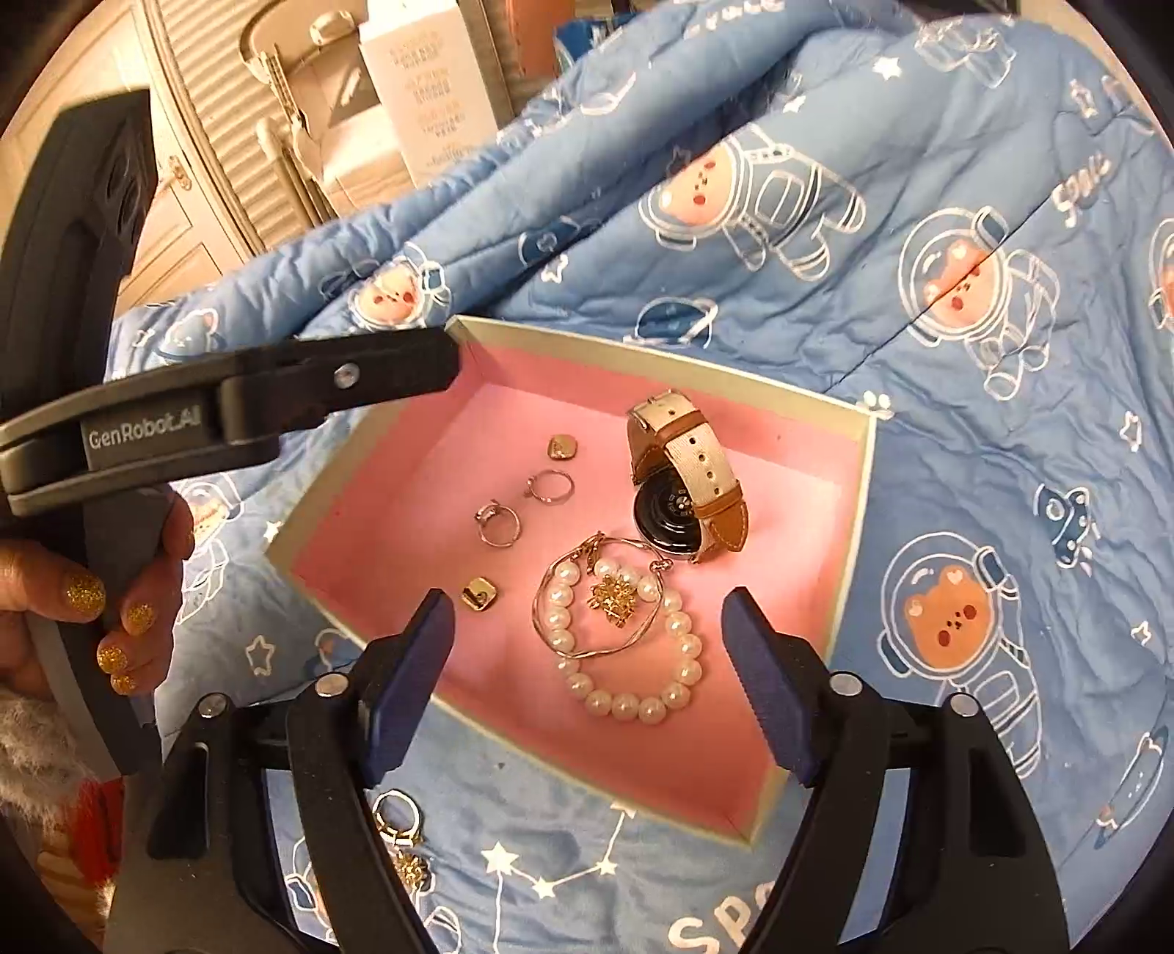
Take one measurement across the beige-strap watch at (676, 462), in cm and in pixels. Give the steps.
Actual size: about 5.5 cm
Opposite edges: (645, 401), (720, 549)
Size in pixels = sqrt((720 - 645)^2 + (549 - 401)^2) = 166 px
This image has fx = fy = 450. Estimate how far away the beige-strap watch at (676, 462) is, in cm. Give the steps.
Distance = focal length * actual size / size in pixels = 450 * 5.5 / 166 = 14.9 cm
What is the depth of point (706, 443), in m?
0.137
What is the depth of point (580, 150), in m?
0.203
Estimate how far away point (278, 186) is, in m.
0.853
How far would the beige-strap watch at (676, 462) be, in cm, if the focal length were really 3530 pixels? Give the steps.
Distance = focal length * actual size / size in pixels = 3530 * 5.5 / 166 = 117.0 cm
